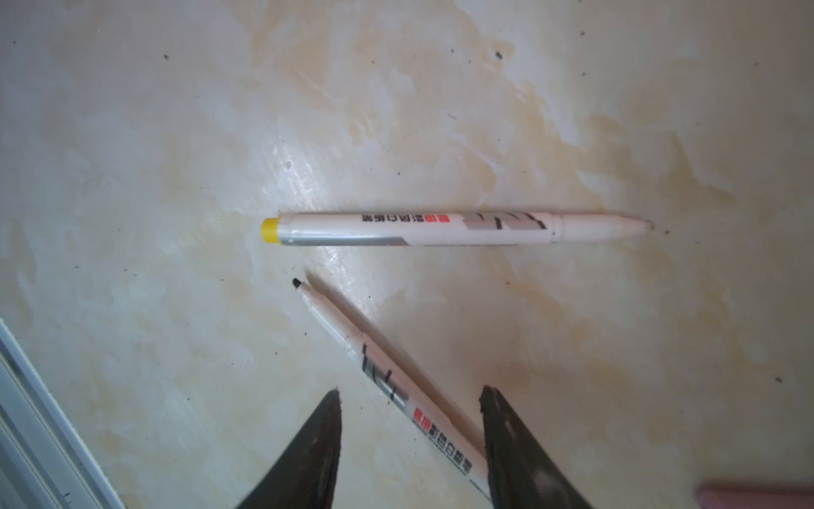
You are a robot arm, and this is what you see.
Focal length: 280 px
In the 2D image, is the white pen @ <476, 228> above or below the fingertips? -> above
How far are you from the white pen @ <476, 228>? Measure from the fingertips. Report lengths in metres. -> 0.059 metres
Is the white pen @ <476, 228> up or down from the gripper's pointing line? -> up
